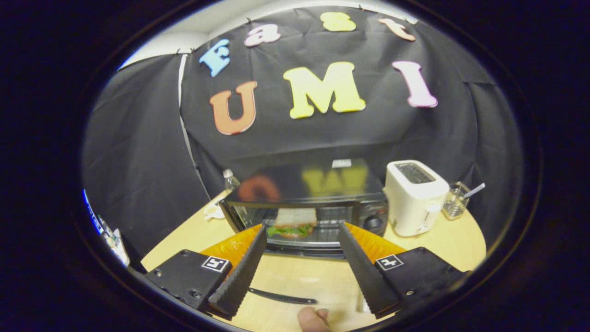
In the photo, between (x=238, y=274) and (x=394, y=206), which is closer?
(x=238, y=274)

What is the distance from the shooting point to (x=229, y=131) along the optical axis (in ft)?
2.636

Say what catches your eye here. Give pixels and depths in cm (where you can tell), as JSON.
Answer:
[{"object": "bench", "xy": [313, 281]}, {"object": "electric oven", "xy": [304, 203], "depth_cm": 25.8}]

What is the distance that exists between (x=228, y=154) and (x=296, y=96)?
55.3 cm

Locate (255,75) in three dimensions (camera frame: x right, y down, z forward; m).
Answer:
(-0.228, -0.586, 0.641)

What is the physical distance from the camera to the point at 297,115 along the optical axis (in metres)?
0.690

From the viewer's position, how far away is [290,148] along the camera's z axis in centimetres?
75.2

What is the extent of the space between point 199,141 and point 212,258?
1.061 m

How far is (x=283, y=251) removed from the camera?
32.2 cm

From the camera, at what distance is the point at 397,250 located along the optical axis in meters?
0.076

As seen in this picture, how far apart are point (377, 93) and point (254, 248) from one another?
776 millimetres

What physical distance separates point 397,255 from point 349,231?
2.28 inches

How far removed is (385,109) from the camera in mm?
559

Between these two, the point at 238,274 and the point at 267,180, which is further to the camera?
the point at 267,180

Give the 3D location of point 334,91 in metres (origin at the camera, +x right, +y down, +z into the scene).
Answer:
(0.179, -0.423, 0.604)

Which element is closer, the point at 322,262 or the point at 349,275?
the point at 349,275

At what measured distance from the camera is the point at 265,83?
0.654 meters

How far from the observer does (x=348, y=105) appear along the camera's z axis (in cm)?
61.2
